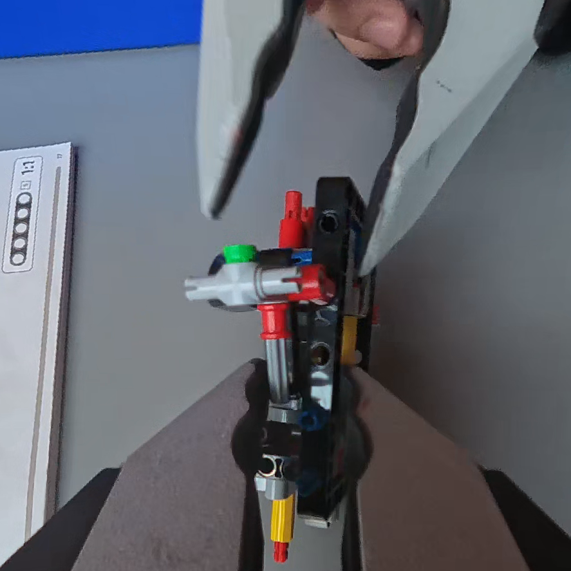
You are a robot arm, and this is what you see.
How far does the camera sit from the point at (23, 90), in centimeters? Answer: Maybe 30.7 centimeters.
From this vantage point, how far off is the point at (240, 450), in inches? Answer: 3.8 inches.
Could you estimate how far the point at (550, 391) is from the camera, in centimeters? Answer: 19.5 centimeters.
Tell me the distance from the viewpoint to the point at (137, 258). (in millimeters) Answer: That's 248 millimeters.
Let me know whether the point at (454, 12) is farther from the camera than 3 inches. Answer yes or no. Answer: Yes
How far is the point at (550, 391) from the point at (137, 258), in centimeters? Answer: Somewhere around 18.5 centimeters.
